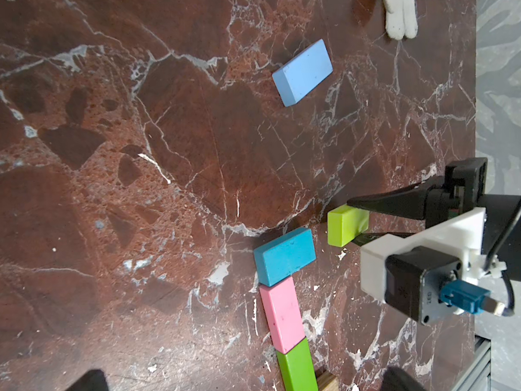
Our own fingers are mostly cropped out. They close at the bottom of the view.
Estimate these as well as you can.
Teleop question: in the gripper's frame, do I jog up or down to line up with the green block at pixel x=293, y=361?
For pointing at the green block at pixel x=293, y=361, the required vertical shift in the end effector's frame is down.
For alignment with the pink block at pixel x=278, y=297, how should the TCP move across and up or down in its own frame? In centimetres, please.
The alignment correction needed for the pink block at pixel x=278, y=297 in the tool frame is 3cm to the right and 8cm down.
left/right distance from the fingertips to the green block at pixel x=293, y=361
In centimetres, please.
Around 5cm to the right.
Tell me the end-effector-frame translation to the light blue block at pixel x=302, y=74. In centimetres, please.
It's 5cm to the right, 8cm up and 22cm forward.
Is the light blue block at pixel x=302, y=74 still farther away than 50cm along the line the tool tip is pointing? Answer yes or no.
No.
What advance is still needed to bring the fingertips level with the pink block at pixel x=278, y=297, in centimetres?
13cm or so.
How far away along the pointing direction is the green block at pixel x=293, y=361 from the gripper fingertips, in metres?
Roughly 0.12m ahead of the tips.
